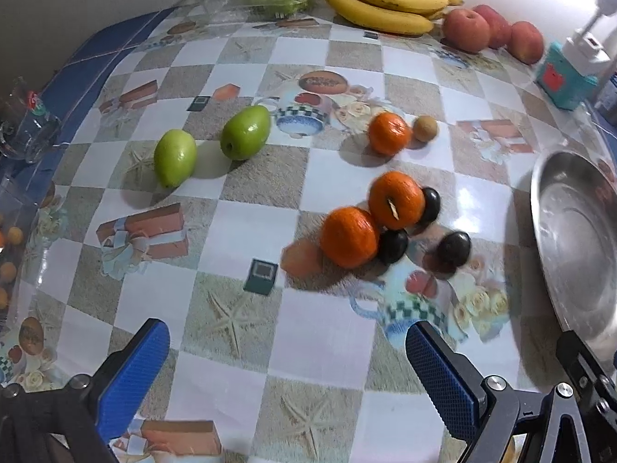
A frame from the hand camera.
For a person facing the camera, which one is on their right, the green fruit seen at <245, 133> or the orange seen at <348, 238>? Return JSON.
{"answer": "the green fruit"}
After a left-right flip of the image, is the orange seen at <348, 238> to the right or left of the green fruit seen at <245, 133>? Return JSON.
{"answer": "left"}
